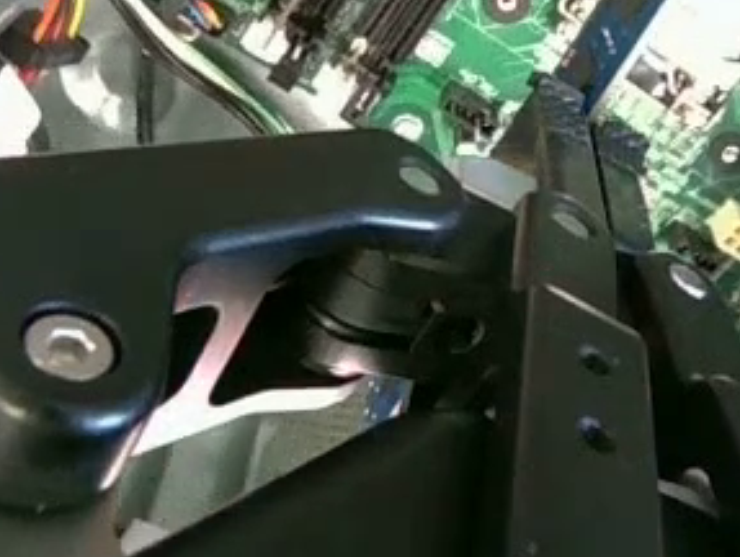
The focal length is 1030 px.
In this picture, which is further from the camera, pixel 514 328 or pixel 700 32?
pixel 700 32

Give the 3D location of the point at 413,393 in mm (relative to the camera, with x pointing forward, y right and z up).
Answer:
(108, 5, -12)

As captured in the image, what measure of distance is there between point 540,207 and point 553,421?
0.043 metres

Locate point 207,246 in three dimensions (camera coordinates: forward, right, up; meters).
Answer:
(0.092, -0.014, 0.003)

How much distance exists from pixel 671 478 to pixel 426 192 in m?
0.040

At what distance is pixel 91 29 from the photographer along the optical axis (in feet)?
0.875

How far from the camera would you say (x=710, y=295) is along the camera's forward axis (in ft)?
0.400

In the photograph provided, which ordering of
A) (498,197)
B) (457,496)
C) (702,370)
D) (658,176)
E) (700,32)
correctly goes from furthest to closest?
1. (658,176)
2. (700,32)
3. (498,197)
4. (702,370)
5. (457,496)

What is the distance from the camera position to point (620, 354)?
3.69 inches

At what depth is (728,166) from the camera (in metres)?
0.269

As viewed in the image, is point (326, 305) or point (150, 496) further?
point (150, 496)

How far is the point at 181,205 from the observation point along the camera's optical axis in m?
0.094

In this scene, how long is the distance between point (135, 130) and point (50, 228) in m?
0.206

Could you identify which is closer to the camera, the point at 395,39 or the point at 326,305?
the point at 326,305

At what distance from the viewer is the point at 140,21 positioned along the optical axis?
0.250 metres

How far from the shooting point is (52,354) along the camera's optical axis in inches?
2.94

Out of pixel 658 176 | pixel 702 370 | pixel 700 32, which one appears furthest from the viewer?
pixel 658 176

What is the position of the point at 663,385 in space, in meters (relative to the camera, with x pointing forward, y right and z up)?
(0.105, 0.031, -0.011)

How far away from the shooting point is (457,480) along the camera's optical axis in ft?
0.266

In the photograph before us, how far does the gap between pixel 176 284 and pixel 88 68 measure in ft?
0.674

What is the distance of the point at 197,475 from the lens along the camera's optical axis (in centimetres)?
29.6

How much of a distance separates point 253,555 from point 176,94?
223mm
